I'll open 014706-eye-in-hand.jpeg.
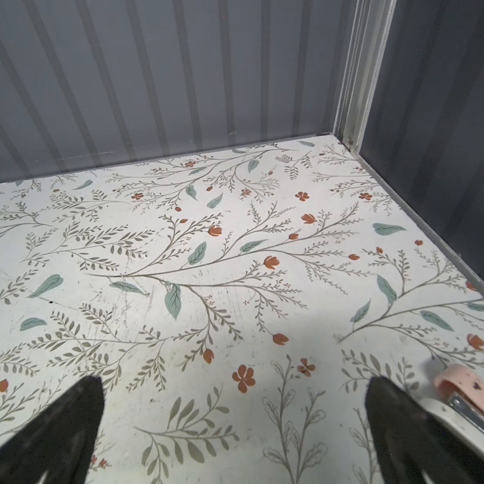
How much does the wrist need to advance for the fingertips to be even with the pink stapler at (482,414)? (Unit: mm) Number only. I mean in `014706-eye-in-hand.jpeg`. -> 31
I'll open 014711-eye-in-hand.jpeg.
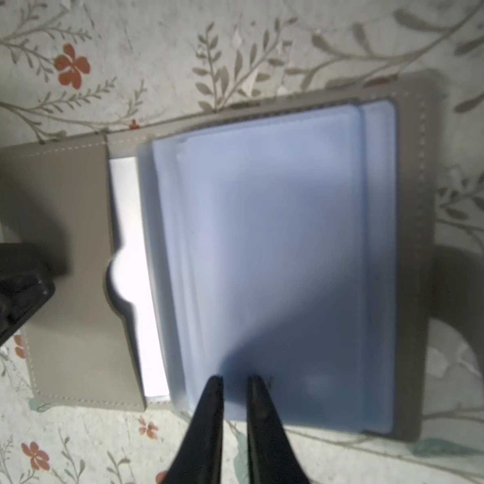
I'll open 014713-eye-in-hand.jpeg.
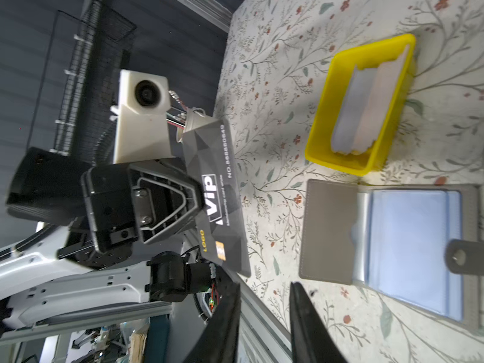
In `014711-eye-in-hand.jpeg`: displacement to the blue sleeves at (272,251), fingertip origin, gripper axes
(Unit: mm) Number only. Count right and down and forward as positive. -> [13, -45, 13]
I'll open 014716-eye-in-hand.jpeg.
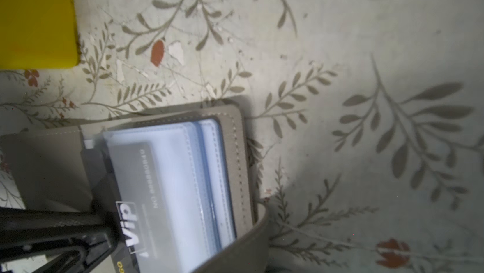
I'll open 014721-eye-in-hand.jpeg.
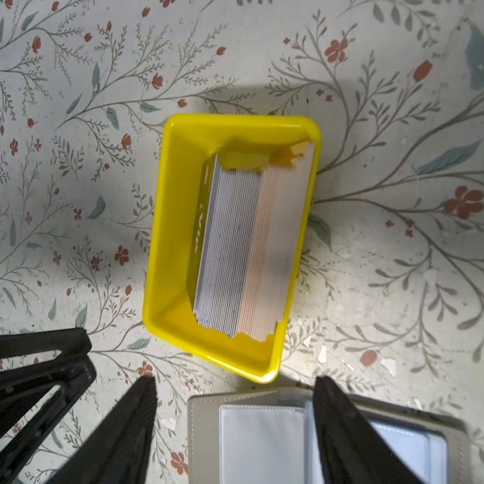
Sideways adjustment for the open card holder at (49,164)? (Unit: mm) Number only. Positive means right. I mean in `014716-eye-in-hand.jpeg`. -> -124
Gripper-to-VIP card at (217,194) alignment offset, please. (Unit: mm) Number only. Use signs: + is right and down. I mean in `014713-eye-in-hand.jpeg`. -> [-28, -23]
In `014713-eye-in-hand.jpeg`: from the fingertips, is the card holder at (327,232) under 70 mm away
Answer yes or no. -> no
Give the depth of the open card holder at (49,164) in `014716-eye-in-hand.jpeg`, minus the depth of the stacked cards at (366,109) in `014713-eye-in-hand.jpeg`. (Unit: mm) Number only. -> -86
